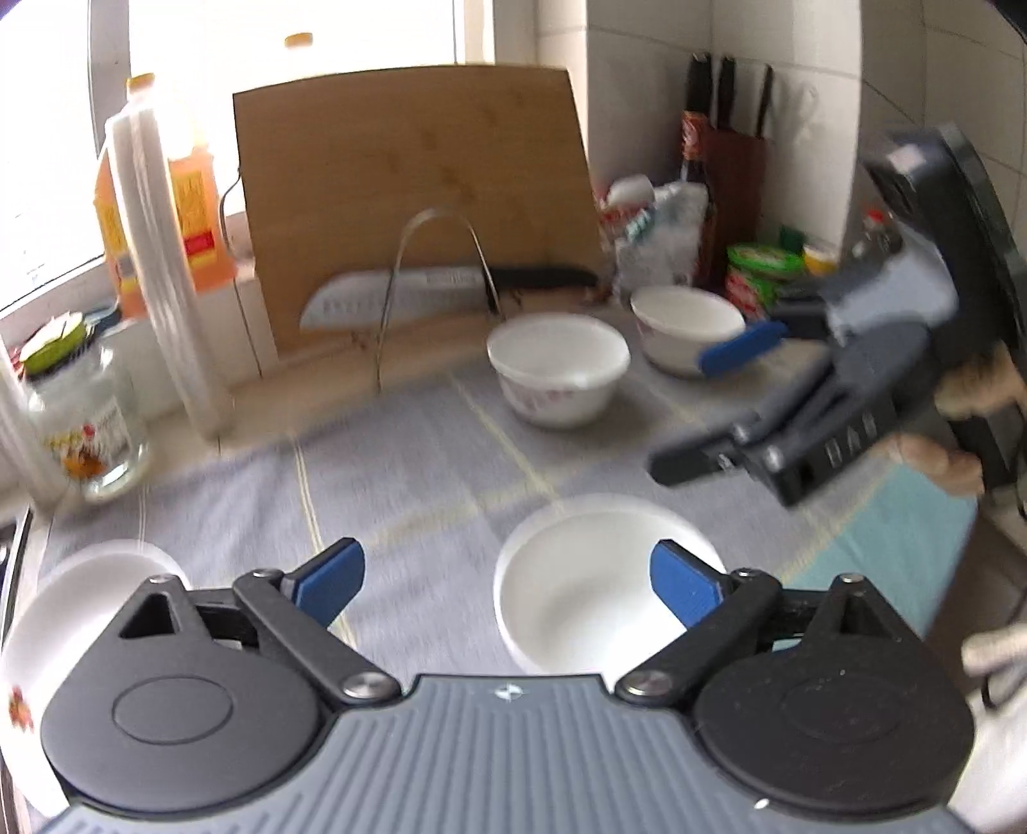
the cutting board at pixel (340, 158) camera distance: 35.1 cm.
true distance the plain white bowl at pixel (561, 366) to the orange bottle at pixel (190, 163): 40.6 cm.
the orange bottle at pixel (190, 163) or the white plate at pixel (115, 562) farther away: The orange bottle.
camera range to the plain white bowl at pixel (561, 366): 41.8 cm.
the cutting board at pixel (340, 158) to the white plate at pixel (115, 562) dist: 36.3 cm.
